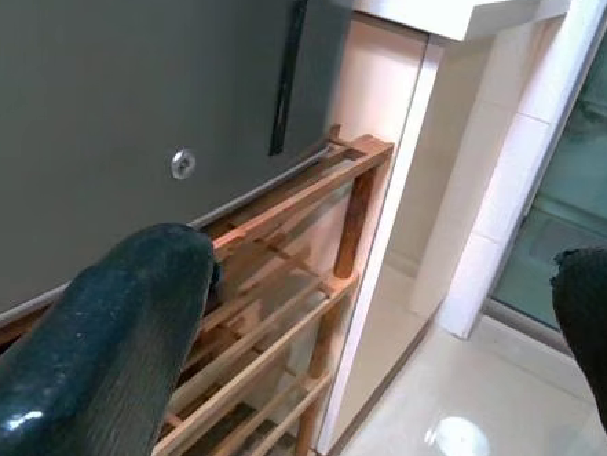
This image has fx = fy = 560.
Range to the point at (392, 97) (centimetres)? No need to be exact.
58 centimetres
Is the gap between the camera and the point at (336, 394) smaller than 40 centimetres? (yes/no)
no
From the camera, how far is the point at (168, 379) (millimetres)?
86 millimetres
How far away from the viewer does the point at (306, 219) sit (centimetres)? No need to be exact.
70 centimetres
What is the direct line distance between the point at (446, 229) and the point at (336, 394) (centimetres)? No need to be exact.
32 centimetres
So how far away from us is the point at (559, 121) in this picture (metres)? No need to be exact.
0.99 metres
